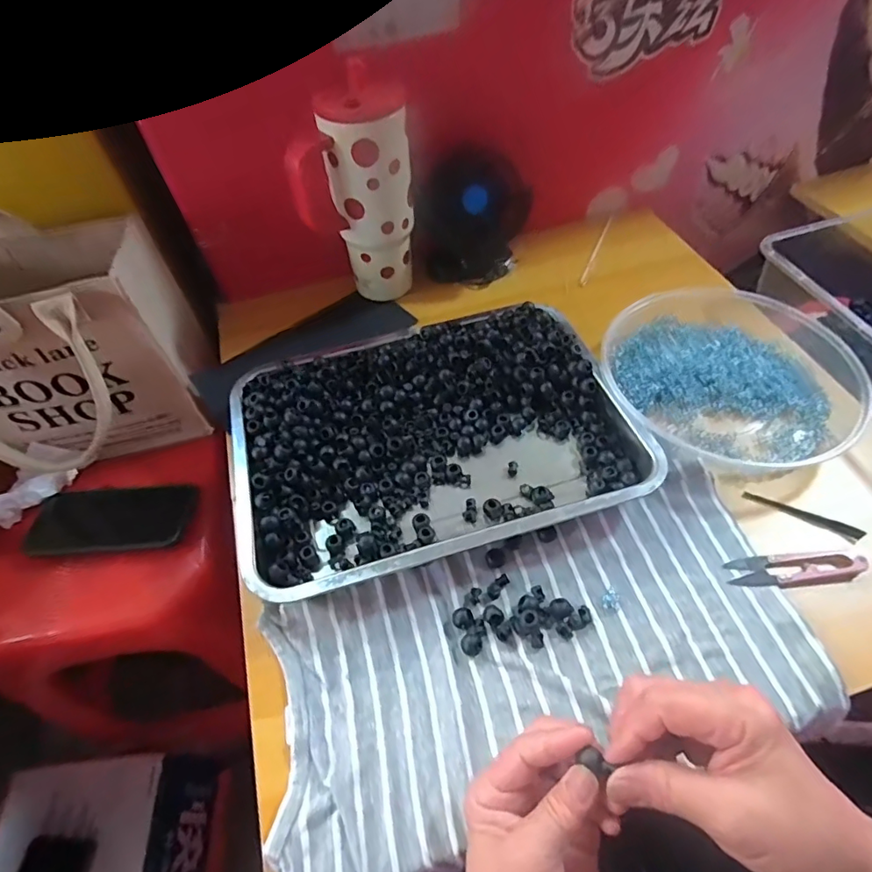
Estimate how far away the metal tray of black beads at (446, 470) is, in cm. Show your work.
Opposite edges: (239, 573), (661, 448)
Real size parallel to the image plane ≈ 40.2 cm
Size in the image = √((661 − 239)² + (573 − 448)²) = 440 px
Focal length ≈ 520 px
Distance from the camera = focal length × real size / size in the image = 520 × 40.2 / 440 = 47.5 cm
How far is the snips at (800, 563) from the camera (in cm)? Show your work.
Opposite edges: (724, 568), (866, 560)
Real size parallel to the image plane ≈ 11.1 cm
Size in the image = √((866 − 724)² + (568 − 560)²) = 142 px
Distance from the camera = focal length × real size / size in the image = 520 × 11.1 / 142 = 40.6 cm
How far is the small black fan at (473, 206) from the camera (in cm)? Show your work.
Opposite edges: (473, 144), (473, 285)
Real size parallel to the image plane ≈ 16.5 cm
Size in the image = 285 − 144 = 141 px
Distance from the camera = focal length × real size / size in the image = 520 × 16.5 / 141 = 60.9 cm
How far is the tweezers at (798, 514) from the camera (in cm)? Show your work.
Opposite edges: (744, 491), (860, 540)
Real size parallel to the image plane ≈ 10.4 cm
Size in the image = √((860 − 744)² + (540 − 491)²) = 126 px
Distance from the camera = focal length × real size / size in the image = 520 × 10.4 / 126 = 42.9 cm
